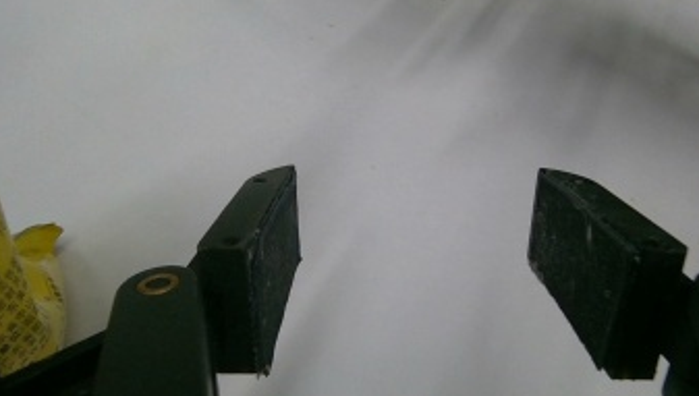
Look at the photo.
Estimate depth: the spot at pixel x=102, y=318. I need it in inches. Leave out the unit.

5.9

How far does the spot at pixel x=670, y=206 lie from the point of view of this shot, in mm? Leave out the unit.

244

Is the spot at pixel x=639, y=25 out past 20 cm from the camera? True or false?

True.

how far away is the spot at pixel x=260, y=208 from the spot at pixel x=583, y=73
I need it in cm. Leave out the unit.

26.8

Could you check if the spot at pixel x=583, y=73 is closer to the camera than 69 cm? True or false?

True.

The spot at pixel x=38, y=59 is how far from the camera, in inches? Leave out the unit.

7.4

